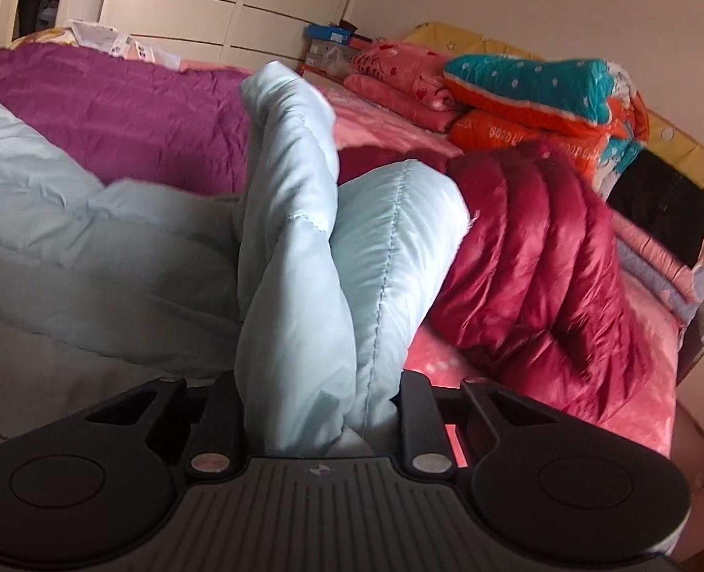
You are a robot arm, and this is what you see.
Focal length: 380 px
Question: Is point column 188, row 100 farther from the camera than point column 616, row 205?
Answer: no

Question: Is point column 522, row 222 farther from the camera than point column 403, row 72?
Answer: no

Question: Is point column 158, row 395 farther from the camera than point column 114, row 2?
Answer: no

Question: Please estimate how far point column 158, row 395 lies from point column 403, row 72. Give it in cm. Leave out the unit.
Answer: 159.2

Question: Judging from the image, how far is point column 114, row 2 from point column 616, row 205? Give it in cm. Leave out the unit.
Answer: 253.5

